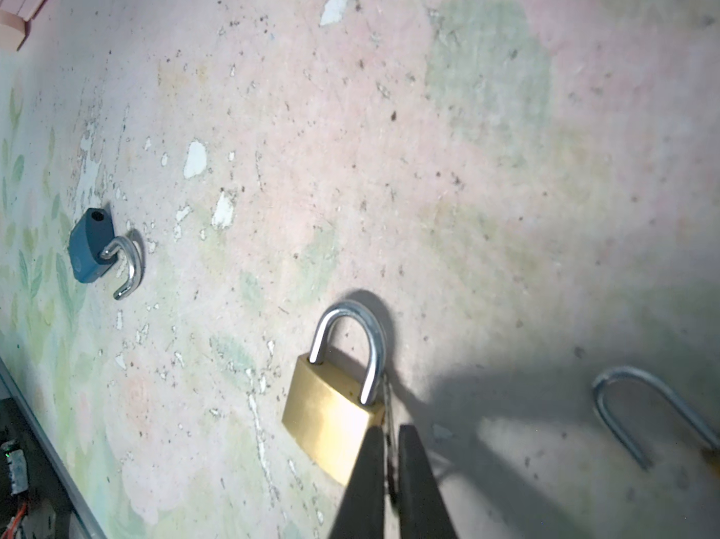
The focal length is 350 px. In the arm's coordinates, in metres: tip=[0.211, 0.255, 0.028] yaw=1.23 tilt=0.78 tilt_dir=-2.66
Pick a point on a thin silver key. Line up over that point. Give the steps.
Thin silver key: pixel (388, 404)
Spot straight below the gripper: (411, 422)
Gap right in the picture ≈ -0.008 m
Gap up in the picture ≈ 0.004 m
Picture right, in the arm's axes = (cos(yaw), sin(yaw)) = (cos(1.23), sin(1.23)) = (0.334, 0.942)
Picture up, in the arm's axes = (-sin(yaw), cos(yaw)) = (-0.942, 0.334)
Move = gap right × picture right + gap up × picture up = -0.008 × (0.334, 0.942) + 0.004 × (-0.942, 0.334) = (-0.006, -0.006) m
Goal = tip + move = (0.211, 0.255) + (-0.006, -0.006) = (0.205, 0.249) m
Distance to move = √((-0.006)² + (-0.006)²) = 0.008 m
Lined up before moving (within 0.02 m)? 0.008 < 0.02, so yes
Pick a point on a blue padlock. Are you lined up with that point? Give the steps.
Blue padlock: pixel (91, 251)
Spot straight below the gripper: (411, 422)
Gap right in the picture ≈ -0.220 m
Gap up in the picture ≈ 0.051 m
Picture right, in the arm's axes = (cos(yaw), sin(yaw)) = (cos(1.23), sin(1.23)) = (0.334, 0.942)
Picture up, in the arm's axes = (-sin(yaw), cos(yaw)) = (-0.942, 0.334)
Move = gap right × picture right + gap up × picture up = -0.220 × (0.334, 0.942) + 0.051 × (-0.942, 0.334) = (-0.122, -0.190) m
Goal = tip + move = (0.211, 0.255) + (-0.122, -0.190) = (0.089, 0.065) m
Distance to move = √((-0.122)² + (-0.190)²) = 0.226 m
Lined up (within 0.02 m)? 0.226 ≥ 0.02, so no
